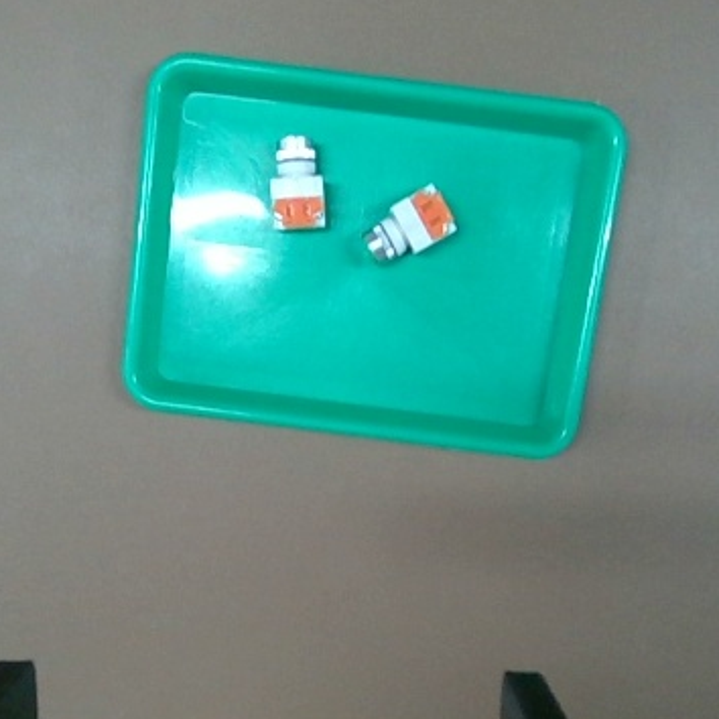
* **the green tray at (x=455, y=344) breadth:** 0.334 metres
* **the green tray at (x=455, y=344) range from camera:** 0.595 metres
